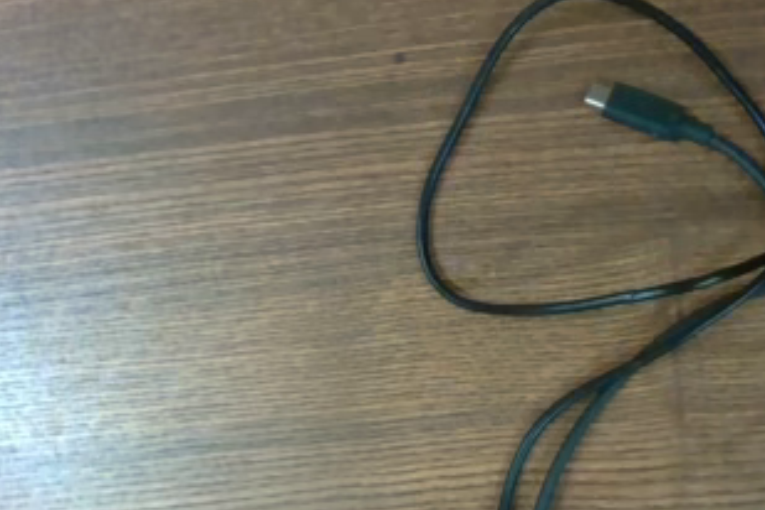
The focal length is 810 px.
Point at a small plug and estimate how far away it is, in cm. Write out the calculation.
Location: (635, 107)
Edges: (587, 89), (712, 138)
Size in the image = √((712 − 587)² + (138 − 89)²) = 134 px
Physical size ≈ 4.2 cm
Distance = focal length × physical size ÷ size in the image = 810 × 4.2 ÷ 134 = 25.4 cm
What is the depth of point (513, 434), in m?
0.255
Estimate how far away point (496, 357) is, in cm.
25.6
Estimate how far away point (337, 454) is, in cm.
25.7
